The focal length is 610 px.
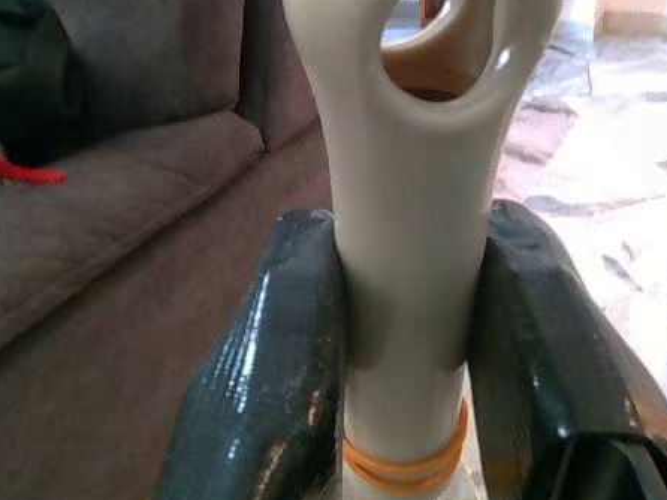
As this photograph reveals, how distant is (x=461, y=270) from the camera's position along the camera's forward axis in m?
0.079

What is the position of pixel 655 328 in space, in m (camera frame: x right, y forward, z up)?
(0.594, 1.109, -0.145)

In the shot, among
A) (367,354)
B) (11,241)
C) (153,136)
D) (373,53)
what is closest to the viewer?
(373,53)

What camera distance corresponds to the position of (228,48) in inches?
31.78

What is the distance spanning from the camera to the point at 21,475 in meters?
0.633

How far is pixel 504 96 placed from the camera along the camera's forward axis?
6.5 cm

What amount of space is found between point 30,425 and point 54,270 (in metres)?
0.156

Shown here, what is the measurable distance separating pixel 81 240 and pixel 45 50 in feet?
0.819

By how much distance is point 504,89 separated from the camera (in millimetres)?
64

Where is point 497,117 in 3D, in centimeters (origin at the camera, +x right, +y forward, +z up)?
(1.8, 6.6, 1.5)

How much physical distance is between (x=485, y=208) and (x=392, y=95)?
0.83 inches

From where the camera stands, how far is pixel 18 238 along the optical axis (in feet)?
1.982

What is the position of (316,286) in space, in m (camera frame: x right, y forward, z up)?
(-0.002, 0.072, -0.004)

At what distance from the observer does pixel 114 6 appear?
0.771m

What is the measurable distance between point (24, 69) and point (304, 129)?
0.375 m

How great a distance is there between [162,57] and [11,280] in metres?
0.349

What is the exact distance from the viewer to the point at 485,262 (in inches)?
3.33

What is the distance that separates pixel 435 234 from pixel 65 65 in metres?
0.765

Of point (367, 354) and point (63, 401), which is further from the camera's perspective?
point (63, 401)

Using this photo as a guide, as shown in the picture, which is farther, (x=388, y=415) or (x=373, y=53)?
(x=388, y=415)

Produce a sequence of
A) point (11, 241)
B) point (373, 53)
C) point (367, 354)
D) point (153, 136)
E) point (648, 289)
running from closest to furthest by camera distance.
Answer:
point (373, 53) < point (367, 354) < point (11, 241) < point (153, 136) < point (648, 289)

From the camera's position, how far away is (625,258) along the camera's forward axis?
1.273 metres

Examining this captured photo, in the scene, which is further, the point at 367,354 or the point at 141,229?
the point at 141,229
